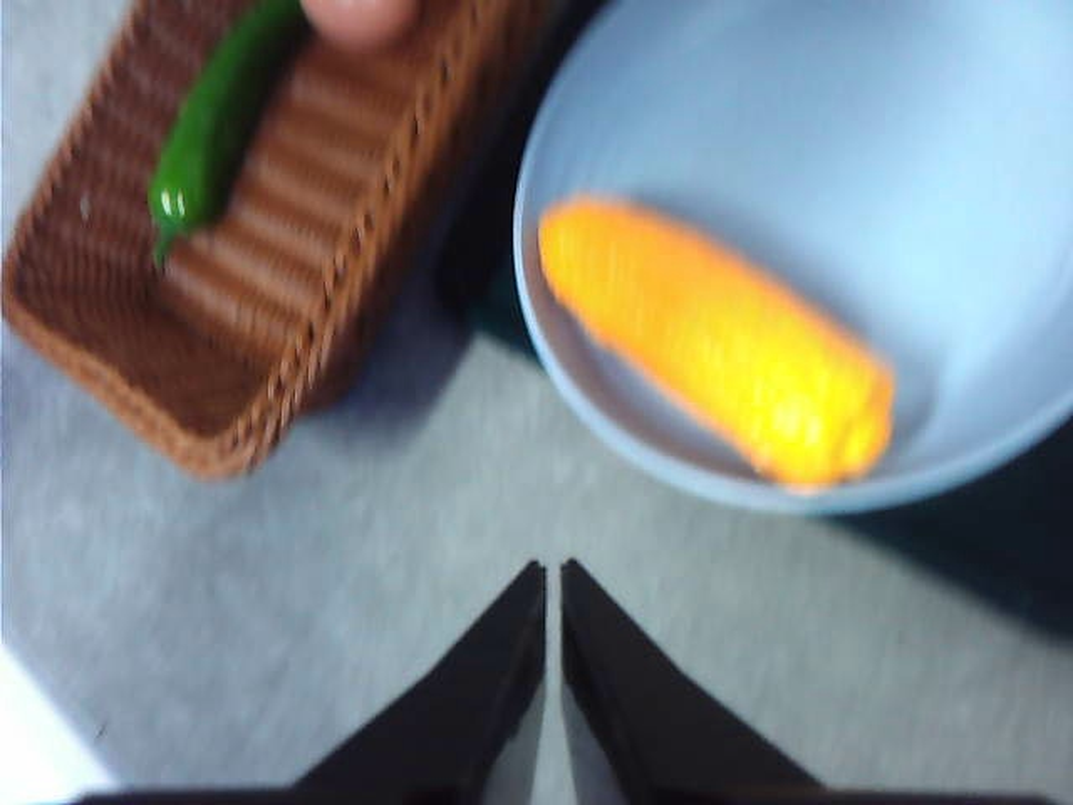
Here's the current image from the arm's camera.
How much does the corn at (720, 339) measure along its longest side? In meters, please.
0.138 m
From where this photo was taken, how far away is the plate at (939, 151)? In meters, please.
0.249 m
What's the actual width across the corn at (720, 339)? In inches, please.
1.9 in
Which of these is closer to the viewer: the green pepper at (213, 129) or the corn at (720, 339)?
the corn
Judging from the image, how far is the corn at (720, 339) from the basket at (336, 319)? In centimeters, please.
13.3 cm
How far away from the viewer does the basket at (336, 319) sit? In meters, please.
0.265 m
